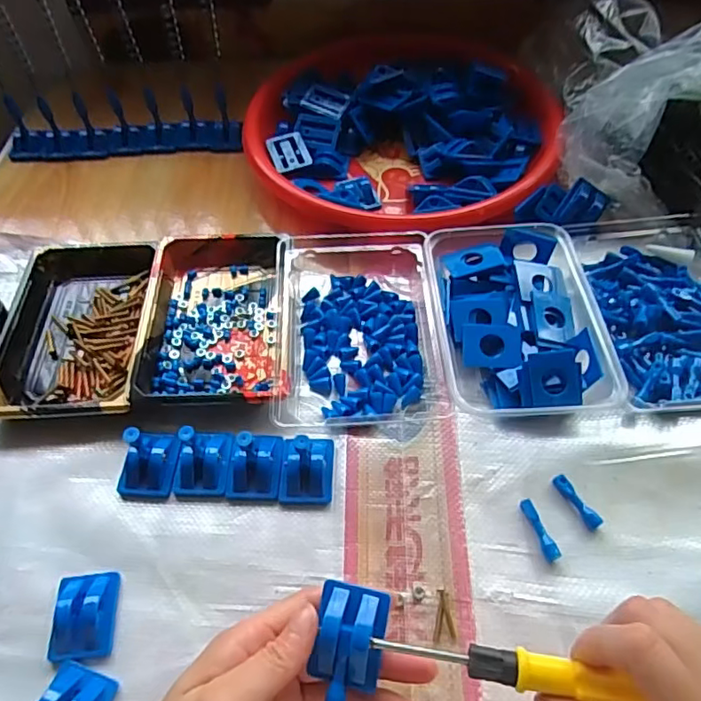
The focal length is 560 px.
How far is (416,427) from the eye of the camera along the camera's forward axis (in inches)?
15.30

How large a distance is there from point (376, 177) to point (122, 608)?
16.48 inches

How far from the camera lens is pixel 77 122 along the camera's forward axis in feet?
1.916

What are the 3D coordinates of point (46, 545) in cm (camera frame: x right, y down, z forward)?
(-18.9, 12.1, 34.9)

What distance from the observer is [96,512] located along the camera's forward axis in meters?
0.362

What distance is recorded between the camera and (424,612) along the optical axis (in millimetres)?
319

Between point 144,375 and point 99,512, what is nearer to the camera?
point 99,512

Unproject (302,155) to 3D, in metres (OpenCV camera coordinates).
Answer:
(-0.047, -0.189, 0.545)

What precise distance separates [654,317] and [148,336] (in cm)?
37.8

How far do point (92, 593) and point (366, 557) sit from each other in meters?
0.158

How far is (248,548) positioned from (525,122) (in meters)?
0.464

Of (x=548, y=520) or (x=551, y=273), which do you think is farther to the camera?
(x=551, y=273)

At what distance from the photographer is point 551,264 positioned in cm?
44.7

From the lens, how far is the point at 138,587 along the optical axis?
1.090 ft

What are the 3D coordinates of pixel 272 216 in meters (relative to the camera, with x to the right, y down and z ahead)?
(-0.072, -0.125, 0.523)

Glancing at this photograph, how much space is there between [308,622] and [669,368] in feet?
0.984

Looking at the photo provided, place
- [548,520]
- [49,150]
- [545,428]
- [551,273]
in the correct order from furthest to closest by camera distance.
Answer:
1. [49,150]
2. [551,273]
3. [545,428]
4. [548,520]

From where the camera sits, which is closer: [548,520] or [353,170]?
[548,520]

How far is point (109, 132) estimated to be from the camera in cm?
58.6

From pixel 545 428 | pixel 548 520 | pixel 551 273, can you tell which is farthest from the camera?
pixel 551 273

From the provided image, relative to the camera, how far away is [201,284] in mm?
469

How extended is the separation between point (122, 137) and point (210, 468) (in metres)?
0.404

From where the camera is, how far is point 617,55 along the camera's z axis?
48.8 centimetres
